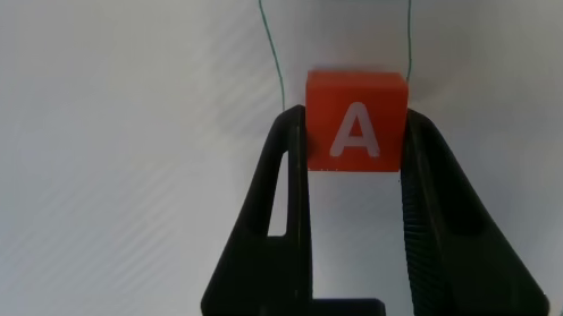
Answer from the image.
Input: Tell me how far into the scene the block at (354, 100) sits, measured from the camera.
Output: 10.6 centimetres
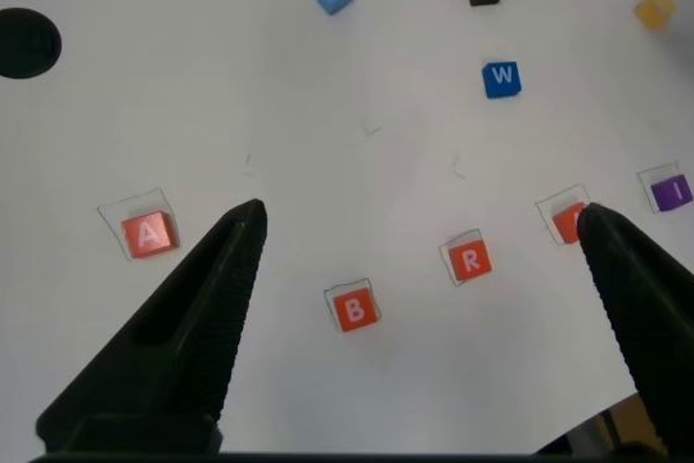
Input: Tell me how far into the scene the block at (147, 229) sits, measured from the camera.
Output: 31.5 centimetres
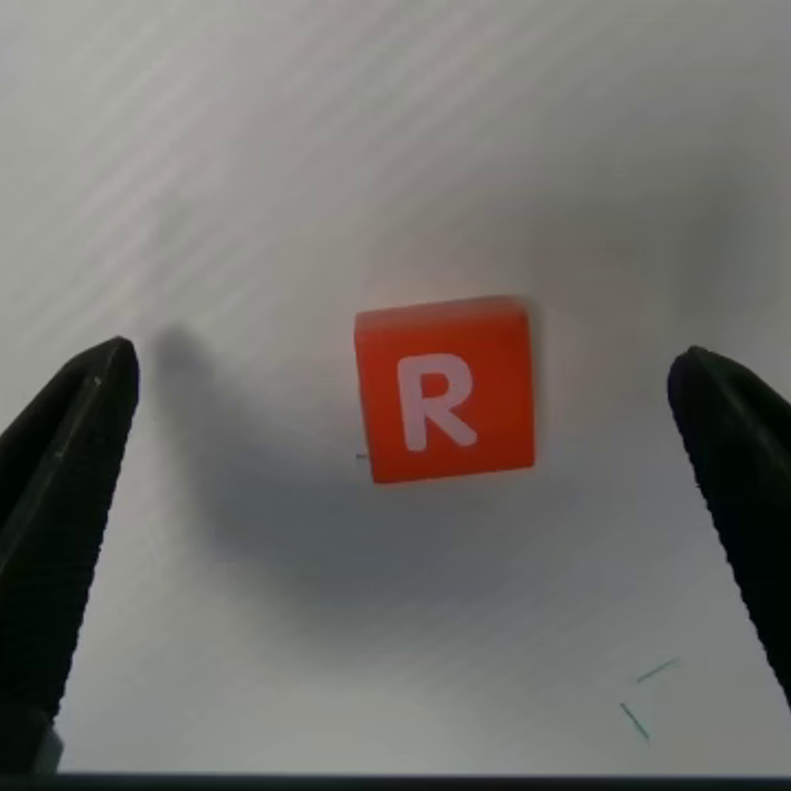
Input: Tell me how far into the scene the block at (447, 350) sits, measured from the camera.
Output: 12.0 centimetres
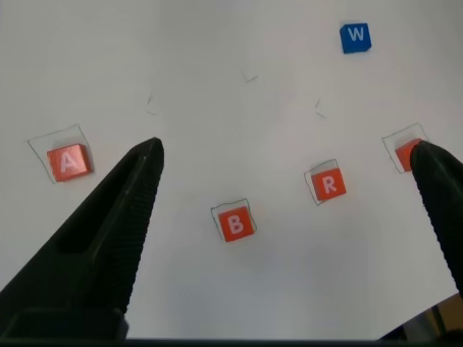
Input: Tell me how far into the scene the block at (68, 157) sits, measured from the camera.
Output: 30.8 centimetres
